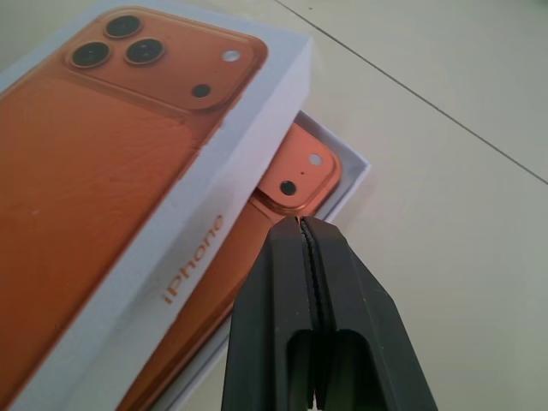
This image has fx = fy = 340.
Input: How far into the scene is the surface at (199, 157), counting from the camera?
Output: 10.7 centimeters.
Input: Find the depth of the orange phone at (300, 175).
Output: 16.6 centimeters.
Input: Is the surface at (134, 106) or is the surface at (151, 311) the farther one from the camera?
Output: The surface at (134, 106).
